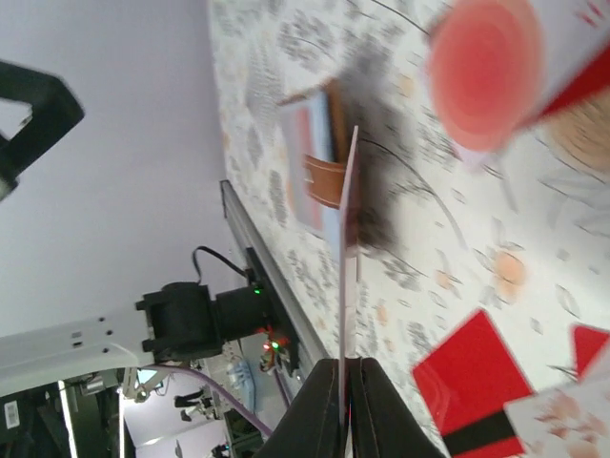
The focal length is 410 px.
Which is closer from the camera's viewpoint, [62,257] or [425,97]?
[425,97]

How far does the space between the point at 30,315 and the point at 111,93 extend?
0.42m

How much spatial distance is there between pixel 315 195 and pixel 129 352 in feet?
1.10

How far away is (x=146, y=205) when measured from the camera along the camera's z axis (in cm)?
74.5

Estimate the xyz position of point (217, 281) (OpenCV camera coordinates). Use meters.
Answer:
(-0.180, 0.109, 0.880)

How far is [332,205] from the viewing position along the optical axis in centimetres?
20.2

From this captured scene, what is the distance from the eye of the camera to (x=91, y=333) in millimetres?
449

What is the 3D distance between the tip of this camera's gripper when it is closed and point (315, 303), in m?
0.28

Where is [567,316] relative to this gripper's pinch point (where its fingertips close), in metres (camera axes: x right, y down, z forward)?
(0.071, -0.007, 0.026)

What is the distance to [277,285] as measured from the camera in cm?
50.0

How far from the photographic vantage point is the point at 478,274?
6.18 inches

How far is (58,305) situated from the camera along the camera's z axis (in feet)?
2.55

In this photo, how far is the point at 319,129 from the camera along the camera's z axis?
221 millimetres

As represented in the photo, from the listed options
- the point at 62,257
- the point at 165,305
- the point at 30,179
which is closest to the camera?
the point at 165,305

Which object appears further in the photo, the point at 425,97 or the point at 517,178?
the point at 425,97

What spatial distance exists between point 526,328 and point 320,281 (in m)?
0.22

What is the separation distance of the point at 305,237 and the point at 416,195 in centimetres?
18.2

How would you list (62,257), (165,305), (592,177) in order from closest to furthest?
(592,177) → (165,305) → (62,257)

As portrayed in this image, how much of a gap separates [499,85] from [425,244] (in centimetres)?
8.1

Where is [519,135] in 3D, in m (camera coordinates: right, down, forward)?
(0.069, -0.030, 0.125)

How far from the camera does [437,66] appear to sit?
0.16 meters

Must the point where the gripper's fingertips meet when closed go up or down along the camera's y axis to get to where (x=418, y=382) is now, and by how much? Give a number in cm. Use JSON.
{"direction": "down", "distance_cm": 5.0}

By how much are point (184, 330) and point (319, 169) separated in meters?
0.34

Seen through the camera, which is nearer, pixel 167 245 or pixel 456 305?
pixel 456 305

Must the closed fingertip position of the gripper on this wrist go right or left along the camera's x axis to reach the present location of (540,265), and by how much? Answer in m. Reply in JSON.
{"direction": "right", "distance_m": 0.066}

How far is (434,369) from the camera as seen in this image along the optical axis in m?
0.20

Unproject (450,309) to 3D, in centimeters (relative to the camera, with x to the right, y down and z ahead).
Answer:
(6.6, 3.6, 17.9)
